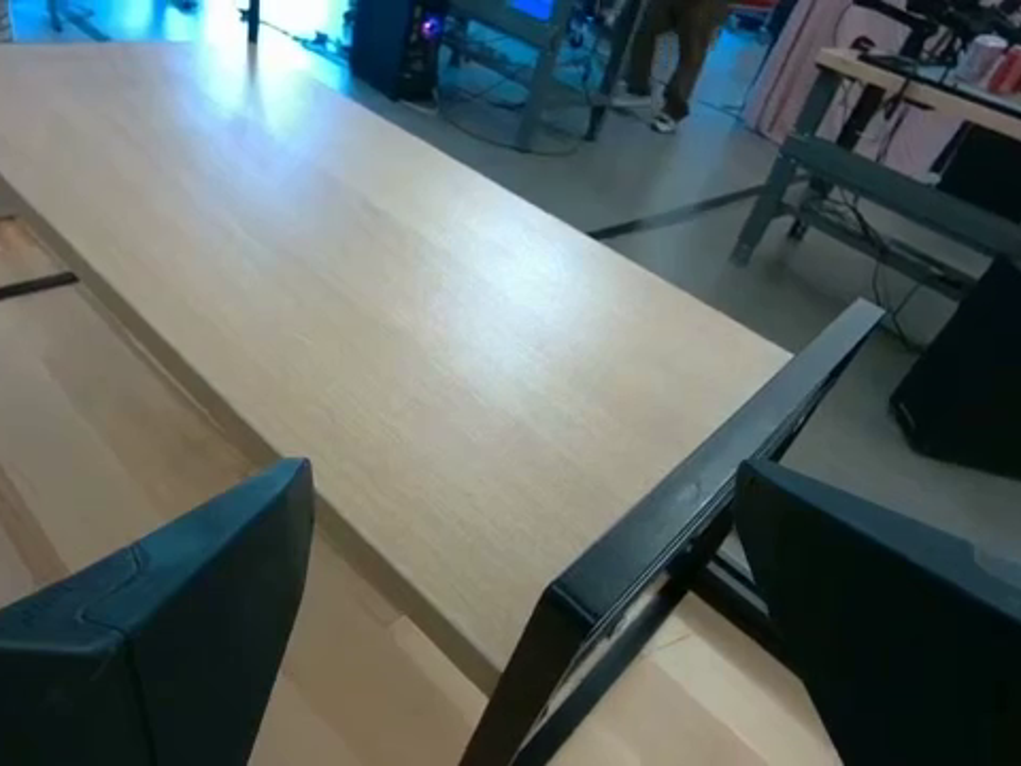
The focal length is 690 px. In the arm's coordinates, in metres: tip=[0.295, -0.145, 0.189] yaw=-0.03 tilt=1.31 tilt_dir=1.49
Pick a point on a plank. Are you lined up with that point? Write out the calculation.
Plank: pixel (398, 279)
Where the gripper would land if lowered vertically: (458, 737)
Gap right in the picture: about -0.031 m
Gap up in the picture: about 0.159 m
Picture right, in the arm's axes = (cos(yaw), sin(yaw)) = (cos(-0.03), sin(-0.03)) = (1.000, -0.030)
Picture up, in the arm's axes = (-sin(yaw), cos(yaw)) = (0.030, 1.000)
Move = gap right * picture right + gap up * picture up = -0.031 * (1.000, -0.030) + 0.159 * (0.030, 1.000) = (-0.026, 0.160) m
New position = tip + move = (0.295, -0.145) + (-0.026, 0.160) = (0.269, 0.015) m
Length of the move = sqrt((-0.026)^2 + 0.160^2) = 0.162 m
Lined up (within 0.02 m)? 0.162 >= 0.02, so no
